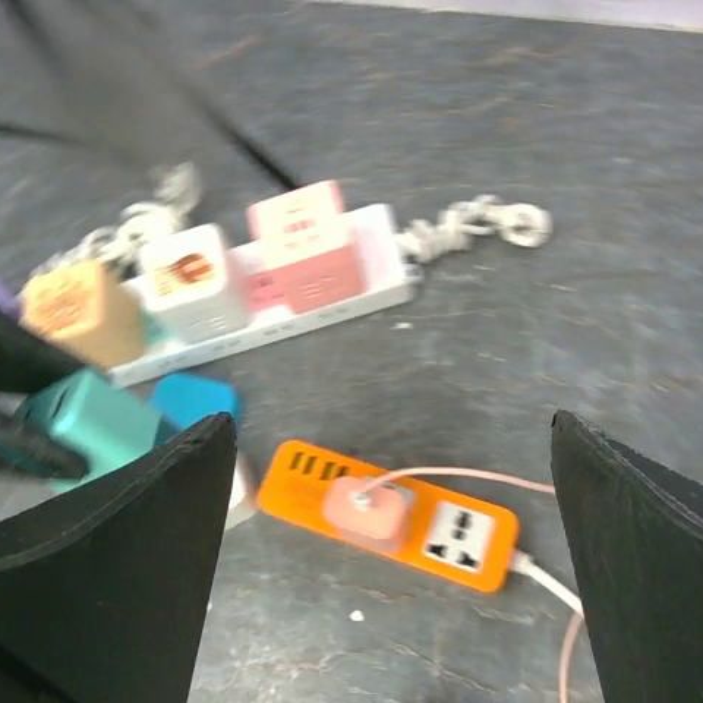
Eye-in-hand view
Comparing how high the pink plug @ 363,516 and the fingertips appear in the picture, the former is lower.
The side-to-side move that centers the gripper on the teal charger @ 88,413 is 101 mm left.
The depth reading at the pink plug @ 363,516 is 337 mm.
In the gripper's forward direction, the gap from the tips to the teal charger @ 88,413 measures 34 mm.
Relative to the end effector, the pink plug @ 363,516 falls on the left.
